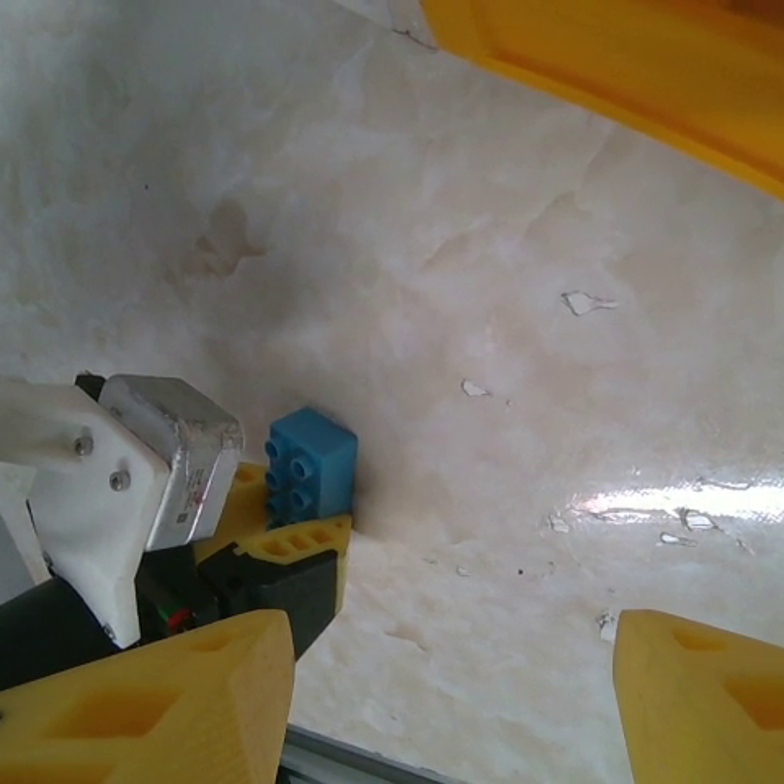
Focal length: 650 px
Please give the horizontal and the vertical move that line up the jaws with the orange bin at (711,82).
right 45 mm; up 74 mm
How far must the jaws travel forward to reach the level of the orange bin at (711,82)?
55 mm
